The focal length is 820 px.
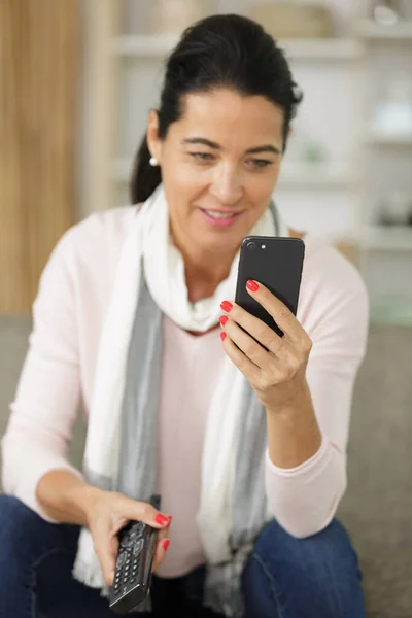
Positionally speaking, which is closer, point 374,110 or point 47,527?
point 47,527

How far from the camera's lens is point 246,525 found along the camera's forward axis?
1052mm

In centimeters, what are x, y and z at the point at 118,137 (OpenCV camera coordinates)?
(-39, -77, 369)

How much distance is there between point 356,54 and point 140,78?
0.95 metres

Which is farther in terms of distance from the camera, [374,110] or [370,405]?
[374,110]

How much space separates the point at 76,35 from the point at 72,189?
2.13ft

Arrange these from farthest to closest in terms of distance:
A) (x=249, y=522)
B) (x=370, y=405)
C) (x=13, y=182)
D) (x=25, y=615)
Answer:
(x=13, y=182) → (x=370, y=405) → (x=249, y=522) → (x=25, y=615)

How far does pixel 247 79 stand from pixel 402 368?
83 centimetres

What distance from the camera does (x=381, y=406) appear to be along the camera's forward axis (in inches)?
56.9

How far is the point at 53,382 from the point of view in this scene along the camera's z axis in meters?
1.07

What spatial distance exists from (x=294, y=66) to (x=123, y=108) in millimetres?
787

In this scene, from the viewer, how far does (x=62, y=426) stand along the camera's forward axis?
1.06 meters

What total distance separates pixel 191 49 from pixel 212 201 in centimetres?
19

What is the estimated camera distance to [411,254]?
3.73m

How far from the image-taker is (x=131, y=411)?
1.07 m

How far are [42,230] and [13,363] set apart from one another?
1989mm

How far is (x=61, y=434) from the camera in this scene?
1064 mm

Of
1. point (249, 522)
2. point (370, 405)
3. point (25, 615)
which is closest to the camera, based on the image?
point (25, 615)

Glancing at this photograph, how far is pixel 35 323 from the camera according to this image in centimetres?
113

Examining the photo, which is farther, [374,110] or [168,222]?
[374,110]

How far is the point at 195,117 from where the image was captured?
0.99 meters

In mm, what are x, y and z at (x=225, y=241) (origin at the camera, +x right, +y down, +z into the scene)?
(24, -85, 1034)

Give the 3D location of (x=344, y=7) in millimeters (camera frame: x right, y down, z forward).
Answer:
(612, -1330, 3605)
